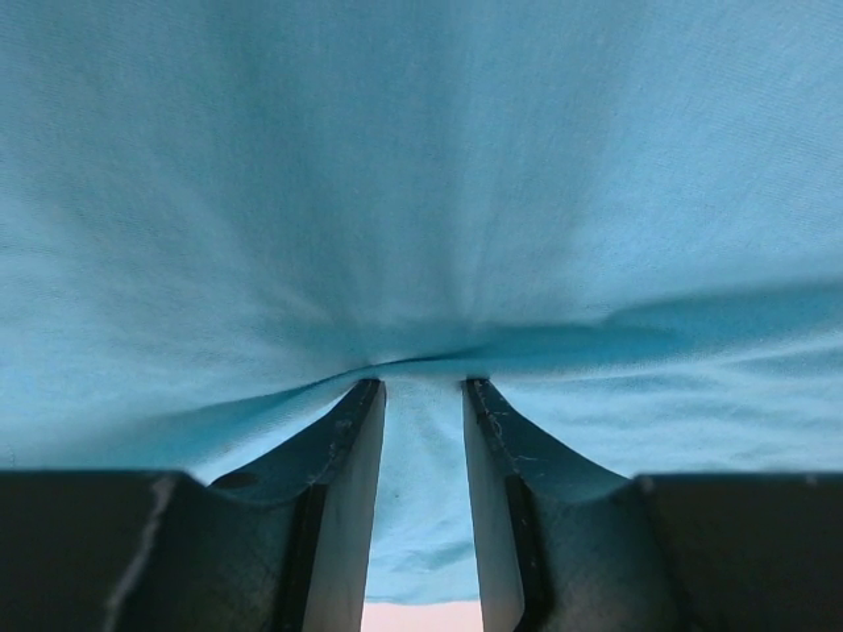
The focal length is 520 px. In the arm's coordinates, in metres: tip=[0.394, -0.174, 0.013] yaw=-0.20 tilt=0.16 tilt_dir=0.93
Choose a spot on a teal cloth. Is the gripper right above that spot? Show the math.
Teal cloth: pixel (270, 203)
Where the gripper would land: (419, 381)
Gap right in the picture ≈ -0.030 m
Gap up in the picture ≈ 0.059 m
Picture right, in the arm's axes = (cos(yaw), sin(yaw)) = (cos(-0.20), sin(-0.20)) = (0.980, -0.199)
Picture up, in the arm's axes = (-sin(yaw), cos(yaw)) = (0.199, 0.980)
Move = gap right × picture right + gap up × picture up = -0.030 × (0.980, -0.199) + 0.059 × (0.199, 0.980) = (-0.018, 0.064) m
Target = tip + move = (0.394, -0.174) + (-0.018, 0.064) = (0.376, -0.110) m
Distance to move = √((-0.018)² + 0.064²) = 0.066 m
Lined up (within 0.02 m)? 0.066 ≥ 0.02, so no
